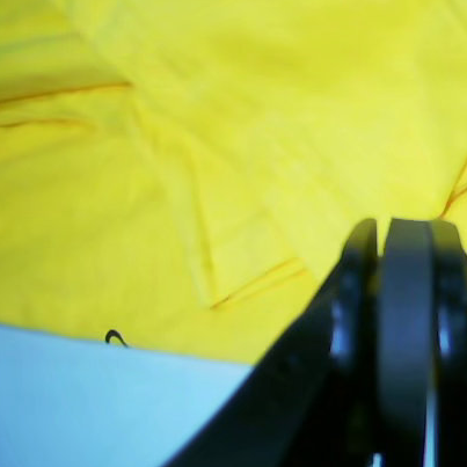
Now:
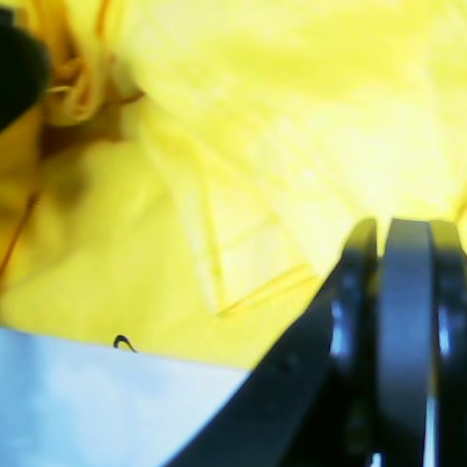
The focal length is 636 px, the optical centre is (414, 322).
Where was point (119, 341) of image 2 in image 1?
[111, 336]
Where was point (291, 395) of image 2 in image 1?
on the gripper
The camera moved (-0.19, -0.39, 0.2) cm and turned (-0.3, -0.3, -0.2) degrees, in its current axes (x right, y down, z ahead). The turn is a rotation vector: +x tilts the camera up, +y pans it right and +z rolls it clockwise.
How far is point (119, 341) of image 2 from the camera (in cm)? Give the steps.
In image 1: (111, 336)
Lens distortion: small
With the camera's turn undone = (111, 336) rotated by (0.3, 0.3, 0.2) degrees = (115, 332)
Parallax in y = 332 − 341 = -9 px, too small to triangulate
Depth by eye ≈ 28.2 cm
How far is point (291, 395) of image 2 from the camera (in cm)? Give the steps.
In image 1: it moves with the camera, so can't triangulate
Depth by eye ≈ 7.9 cm
